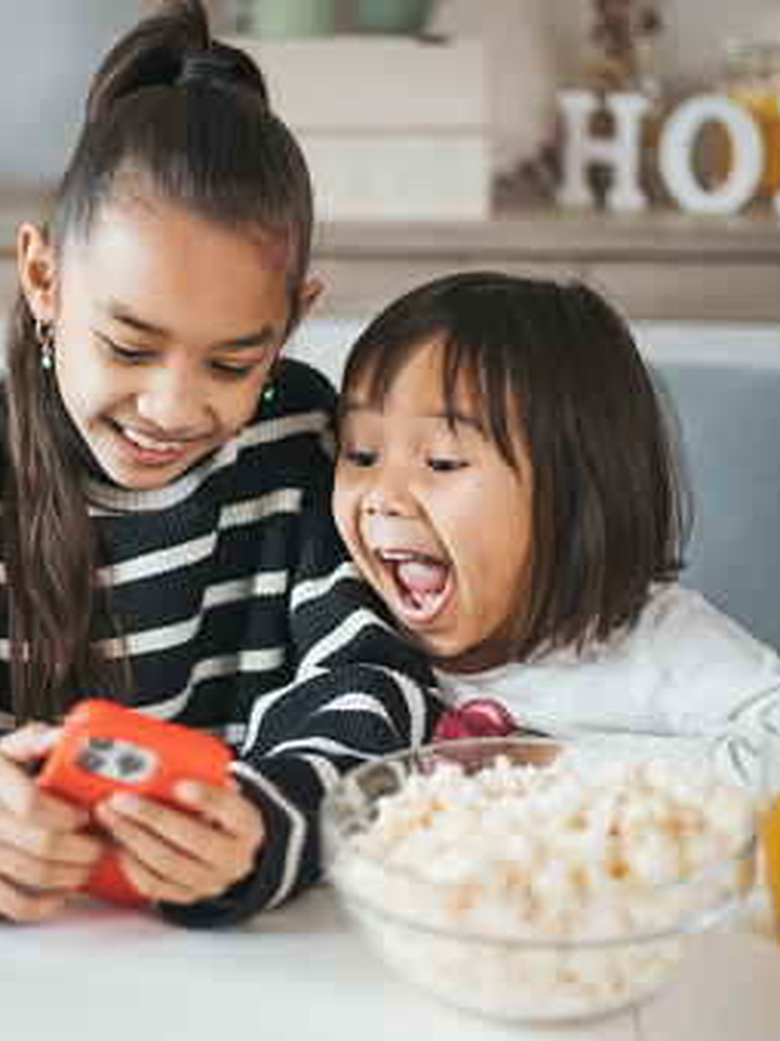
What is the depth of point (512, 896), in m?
0.849
